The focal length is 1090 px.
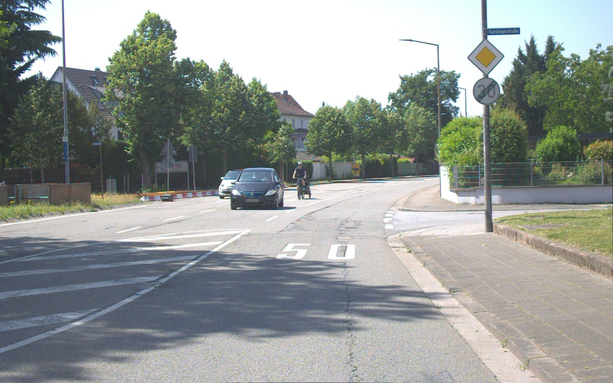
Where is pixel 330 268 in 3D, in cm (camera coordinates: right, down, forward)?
(42, 131, 1768)

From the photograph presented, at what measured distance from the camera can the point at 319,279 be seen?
1596 centimetres

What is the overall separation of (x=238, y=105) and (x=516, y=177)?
4038cm

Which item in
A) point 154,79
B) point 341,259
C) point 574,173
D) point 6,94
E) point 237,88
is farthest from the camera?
point 237,88

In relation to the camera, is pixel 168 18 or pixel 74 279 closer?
pixel 74 279

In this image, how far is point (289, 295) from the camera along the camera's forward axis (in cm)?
1376

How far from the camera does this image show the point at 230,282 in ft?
50.4

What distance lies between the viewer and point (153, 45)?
67.1 meters

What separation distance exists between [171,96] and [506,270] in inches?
2109

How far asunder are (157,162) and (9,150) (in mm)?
9059

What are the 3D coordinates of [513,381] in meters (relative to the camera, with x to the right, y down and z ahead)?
(1.58, 1.46, 8.27)

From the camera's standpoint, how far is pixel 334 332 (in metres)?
10.7

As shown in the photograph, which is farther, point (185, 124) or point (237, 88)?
point (237, 88)

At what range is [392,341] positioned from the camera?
1019cm

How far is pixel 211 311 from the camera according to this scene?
39.9ft

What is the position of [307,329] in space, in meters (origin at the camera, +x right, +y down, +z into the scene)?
(0.03, 1.39, 10.79)

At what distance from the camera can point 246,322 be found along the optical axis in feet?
36.9

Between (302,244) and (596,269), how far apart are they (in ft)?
33.5

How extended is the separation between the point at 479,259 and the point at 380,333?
26.5 ft

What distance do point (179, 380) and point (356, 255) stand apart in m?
12.8

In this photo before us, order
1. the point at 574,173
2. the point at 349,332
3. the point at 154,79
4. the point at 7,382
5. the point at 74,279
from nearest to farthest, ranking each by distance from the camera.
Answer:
the point at 7,382, the point at 349,332, the point at 74,279, the point at 574,173, the point at 154,79

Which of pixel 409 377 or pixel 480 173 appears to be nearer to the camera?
pixel 409 377

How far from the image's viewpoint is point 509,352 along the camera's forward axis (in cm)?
942
